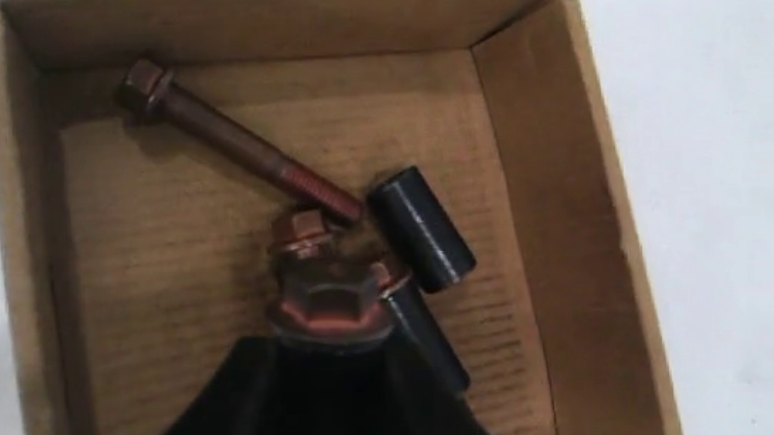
Prompt: I'm curious how long the black sleeve is. Answer in a sentence.
Response: A ruler laid along the black sleeve would read about 3 cm.

Prompt: Which of these two is further from the camera: the cardboard box, the bare bolt? Answer in a sentence.
Response: Comparing how far the cardboard box and the bare bolt are from the camera, the farther is the bare bolt.

Prompt: Before the grasp: does the black sleeve fit within a 0.71 cm grip aperture?
Response: no

